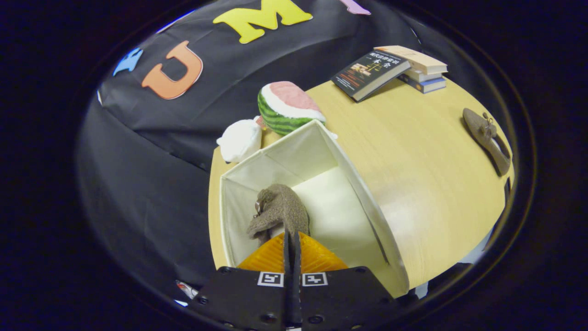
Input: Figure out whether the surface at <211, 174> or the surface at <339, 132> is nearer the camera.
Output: The surface at <339, 132>.
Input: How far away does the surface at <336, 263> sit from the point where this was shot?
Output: 3.1 inches.
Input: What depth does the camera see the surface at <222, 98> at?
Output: 21.5 inches.
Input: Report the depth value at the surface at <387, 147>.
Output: 11.3 inches.
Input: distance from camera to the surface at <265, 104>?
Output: 13.4 inches.
